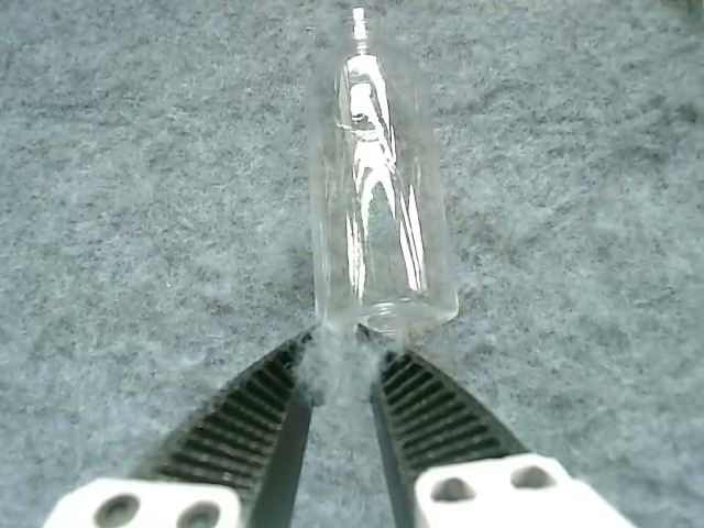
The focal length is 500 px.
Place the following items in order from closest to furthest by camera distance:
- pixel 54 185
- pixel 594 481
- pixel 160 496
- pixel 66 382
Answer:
pixel 160 496 → pixel 594 481 → pixel 66 382 → pixel 54 185

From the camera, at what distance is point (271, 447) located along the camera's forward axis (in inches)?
3.53

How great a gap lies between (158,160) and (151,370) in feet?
0.271

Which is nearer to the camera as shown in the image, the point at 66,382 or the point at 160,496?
the point at 160,496

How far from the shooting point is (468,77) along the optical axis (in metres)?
0.197

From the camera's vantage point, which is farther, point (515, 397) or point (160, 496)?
point (515, 397)

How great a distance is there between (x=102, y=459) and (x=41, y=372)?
3.9cm

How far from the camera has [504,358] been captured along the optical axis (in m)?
0.162

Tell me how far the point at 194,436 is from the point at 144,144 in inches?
5.70

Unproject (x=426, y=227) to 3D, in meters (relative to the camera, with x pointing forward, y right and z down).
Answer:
(0.178, 0.027, -0.013)

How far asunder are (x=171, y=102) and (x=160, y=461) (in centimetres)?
16.2

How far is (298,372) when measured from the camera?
4.58 inches

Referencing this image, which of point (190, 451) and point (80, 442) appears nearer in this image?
point (190, 451)

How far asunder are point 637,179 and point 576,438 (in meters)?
0.093

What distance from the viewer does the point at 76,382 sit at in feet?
0.560

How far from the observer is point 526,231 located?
0.175m

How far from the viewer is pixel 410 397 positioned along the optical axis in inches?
4.15

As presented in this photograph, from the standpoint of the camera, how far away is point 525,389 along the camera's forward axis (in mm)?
158

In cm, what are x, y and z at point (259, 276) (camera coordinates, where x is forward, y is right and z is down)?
(17.8, -3.3, 0.5)

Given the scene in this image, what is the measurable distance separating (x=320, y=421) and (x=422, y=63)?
0.143 metres

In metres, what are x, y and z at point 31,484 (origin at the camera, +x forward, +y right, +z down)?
(0.161, -0.104, 0.072)

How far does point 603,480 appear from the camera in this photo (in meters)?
0.148

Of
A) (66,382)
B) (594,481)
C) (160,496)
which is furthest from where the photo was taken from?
(66,382)
